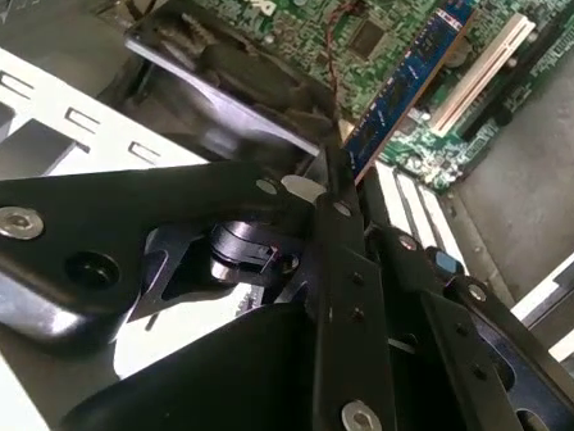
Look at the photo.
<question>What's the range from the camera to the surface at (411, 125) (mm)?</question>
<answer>334 mm</answer>
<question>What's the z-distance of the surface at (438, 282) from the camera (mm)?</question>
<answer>115 mm</answer>
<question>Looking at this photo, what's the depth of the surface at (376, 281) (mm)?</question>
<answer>93 mm</answer>
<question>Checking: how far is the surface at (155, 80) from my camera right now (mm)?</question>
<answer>185 mm</answer>
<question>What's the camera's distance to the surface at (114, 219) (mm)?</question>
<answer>84 mm</answer>
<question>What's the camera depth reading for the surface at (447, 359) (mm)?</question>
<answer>80 mm</answer>
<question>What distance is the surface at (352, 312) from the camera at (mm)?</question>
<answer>83 mm</answer>
